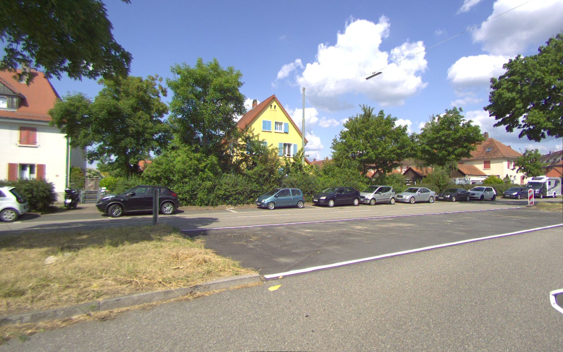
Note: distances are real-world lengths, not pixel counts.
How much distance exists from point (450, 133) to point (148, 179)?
31582 mm

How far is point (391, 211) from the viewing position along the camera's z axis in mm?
15268

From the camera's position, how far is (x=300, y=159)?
26.3 meters

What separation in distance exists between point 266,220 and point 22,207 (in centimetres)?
1162

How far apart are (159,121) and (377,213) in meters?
15.1

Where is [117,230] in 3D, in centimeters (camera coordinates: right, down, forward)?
(-410, 123, 711)

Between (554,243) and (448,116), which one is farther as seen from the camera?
(448,116)

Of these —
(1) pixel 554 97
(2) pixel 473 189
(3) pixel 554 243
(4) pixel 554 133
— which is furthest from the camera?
(2) pixel 473 189

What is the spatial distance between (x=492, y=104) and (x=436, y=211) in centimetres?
1428

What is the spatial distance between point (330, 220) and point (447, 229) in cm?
408

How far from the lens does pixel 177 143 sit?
19.7m

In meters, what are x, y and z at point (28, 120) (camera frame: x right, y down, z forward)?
(-20.04, -4.38, 22.68)

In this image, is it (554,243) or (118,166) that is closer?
(554,243)

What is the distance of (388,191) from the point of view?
83.1 ft

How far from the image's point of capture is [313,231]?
28.2 ft

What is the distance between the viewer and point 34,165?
23102mm

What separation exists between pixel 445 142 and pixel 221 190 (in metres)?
27.6

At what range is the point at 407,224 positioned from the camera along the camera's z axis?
9.88 m

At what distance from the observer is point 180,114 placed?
63.9 ft

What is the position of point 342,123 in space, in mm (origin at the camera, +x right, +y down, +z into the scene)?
(5849, -5192, 28666)

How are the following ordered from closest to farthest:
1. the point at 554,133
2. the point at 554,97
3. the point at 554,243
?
1. the point at 554,243
2. the point at 554,97
3. the point at 554,133

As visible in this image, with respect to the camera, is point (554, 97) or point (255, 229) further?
point (554, 97)

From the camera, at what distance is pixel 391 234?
7811 millimetres
